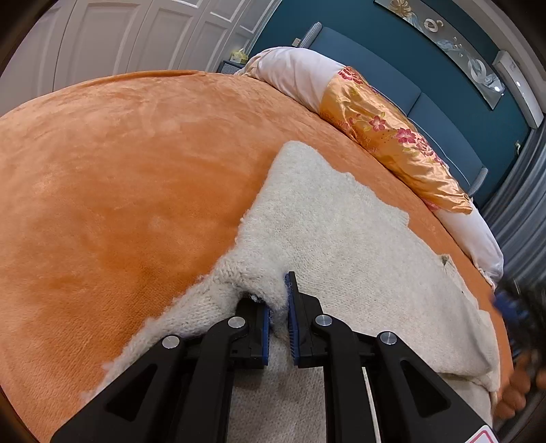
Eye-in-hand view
The distance from the camera to the spot at pixel (267, 69) is 66.8 cm.
Between the spot at pixel (240, 167) and the spot at pixel (236, 293), the nearer to the camera turns out to be the spot at pixel (236, 293).
Between the spot at pixel (212, 266) and the spot at pixel (144, 348), the lens is nearest to the spot at pixel (144, 348).
Of the spot at pixel (430, 224) and the spot at pixel (174, 128), nearest the camera position is the spot at pixel (174, 128).
Taking depth into account, the spot at pixel (212, 266) and the spot at pixel (144, 348) are 6.0 cm apart.
